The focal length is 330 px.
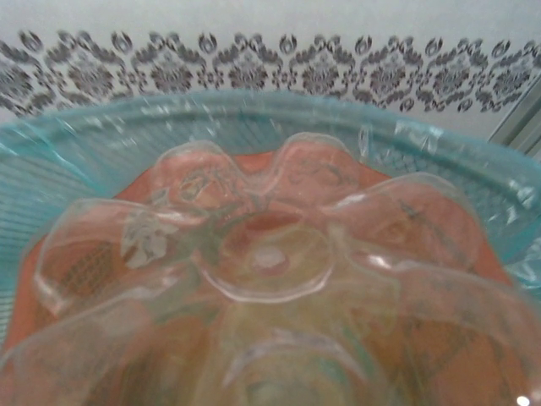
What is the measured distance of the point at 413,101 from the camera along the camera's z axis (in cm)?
30.6

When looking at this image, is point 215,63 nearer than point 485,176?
No

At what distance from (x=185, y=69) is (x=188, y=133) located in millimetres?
162

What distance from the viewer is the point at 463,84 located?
0.971 feet

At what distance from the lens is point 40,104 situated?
26.2cm

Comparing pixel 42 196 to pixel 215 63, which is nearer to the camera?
pixel 42 196

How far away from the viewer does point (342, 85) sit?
0.930ft

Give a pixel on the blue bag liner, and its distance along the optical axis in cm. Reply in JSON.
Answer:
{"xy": [80, 131], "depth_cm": 10.4}

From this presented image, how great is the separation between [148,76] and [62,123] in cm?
17.5

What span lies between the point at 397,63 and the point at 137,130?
238 mm

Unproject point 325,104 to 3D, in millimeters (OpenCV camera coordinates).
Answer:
(19, -36, 117)

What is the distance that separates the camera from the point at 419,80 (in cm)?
28.8

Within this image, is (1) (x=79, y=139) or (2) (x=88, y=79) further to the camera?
(2) (x=88, y=79)

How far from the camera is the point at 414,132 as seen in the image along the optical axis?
0.365ft

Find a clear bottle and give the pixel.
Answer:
(270, 271)

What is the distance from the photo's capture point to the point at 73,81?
0.251 meters

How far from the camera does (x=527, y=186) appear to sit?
100mm

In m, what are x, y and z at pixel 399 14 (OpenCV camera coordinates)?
(0.094, -0.140, 0.241)
